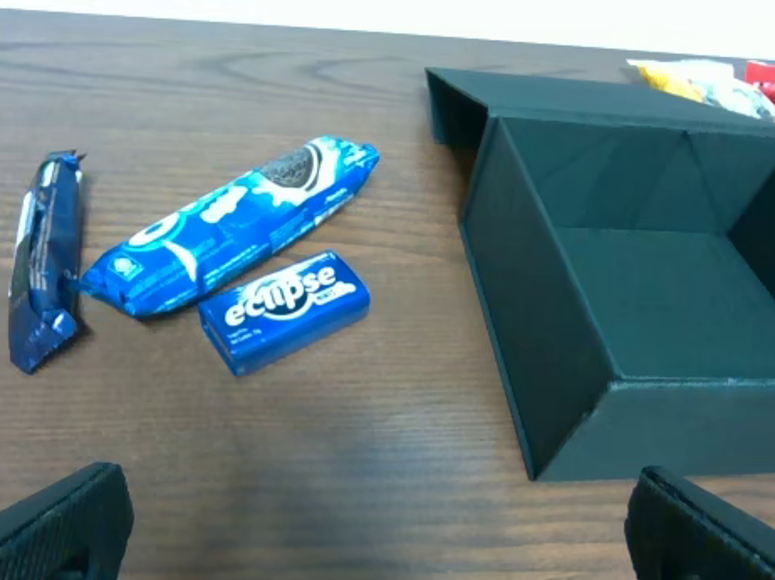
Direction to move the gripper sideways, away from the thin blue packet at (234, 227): right.
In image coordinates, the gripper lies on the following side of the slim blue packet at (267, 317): right.
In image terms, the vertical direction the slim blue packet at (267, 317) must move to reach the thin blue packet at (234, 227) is up.
